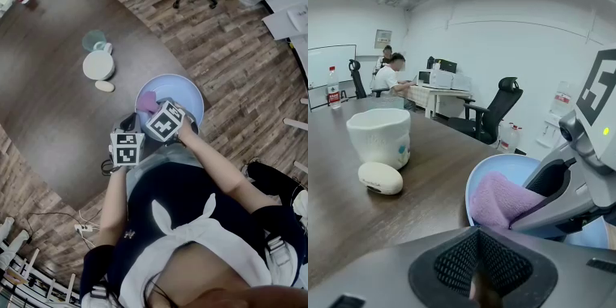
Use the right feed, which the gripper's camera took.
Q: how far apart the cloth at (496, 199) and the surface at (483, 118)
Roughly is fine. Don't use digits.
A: one thousand five hundred ninety-three millimetres
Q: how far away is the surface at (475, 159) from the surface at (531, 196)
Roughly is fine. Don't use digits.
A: one hundred sixty-nine millimetres
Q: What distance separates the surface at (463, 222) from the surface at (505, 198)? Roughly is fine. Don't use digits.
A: sixty-seven millimetres
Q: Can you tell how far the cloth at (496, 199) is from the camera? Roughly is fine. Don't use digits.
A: one hundred nineteen millimetres
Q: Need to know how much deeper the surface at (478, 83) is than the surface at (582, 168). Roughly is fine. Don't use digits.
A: two thousand one hundred fifty-six millimetres
